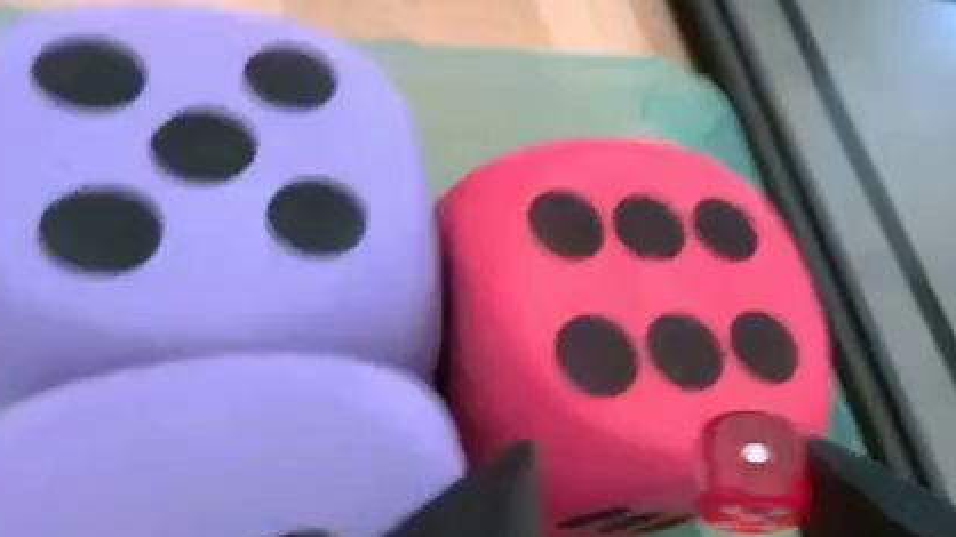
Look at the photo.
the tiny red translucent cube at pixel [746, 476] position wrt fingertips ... 0.9 cm right, 0.8 cm up, 1.2 cm back
